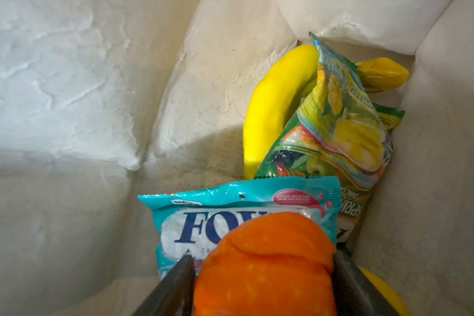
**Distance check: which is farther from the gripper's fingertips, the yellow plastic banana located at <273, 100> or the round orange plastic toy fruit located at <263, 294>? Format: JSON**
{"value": "yellow plastic banana"}

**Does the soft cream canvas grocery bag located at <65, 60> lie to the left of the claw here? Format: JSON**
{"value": true}

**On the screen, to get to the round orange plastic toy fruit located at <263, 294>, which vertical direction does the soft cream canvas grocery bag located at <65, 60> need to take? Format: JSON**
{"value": "down"}

